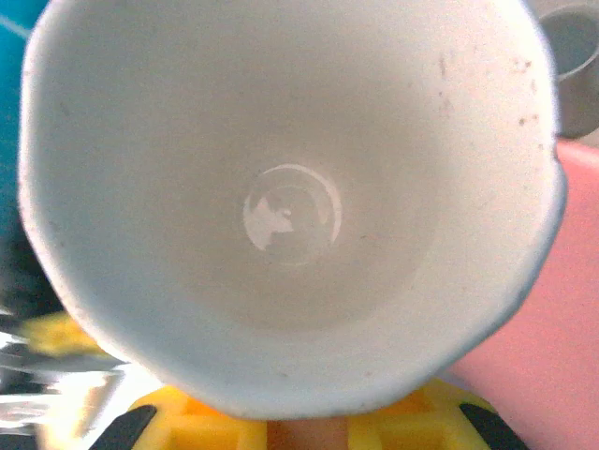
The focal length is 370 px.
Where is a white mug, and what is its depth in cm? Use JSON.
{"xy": [290, 203], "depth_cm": 13.8}
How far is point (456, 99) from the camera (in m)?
0.067
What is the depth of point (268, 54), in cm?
8.2
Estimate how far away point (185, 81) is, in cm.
8.0
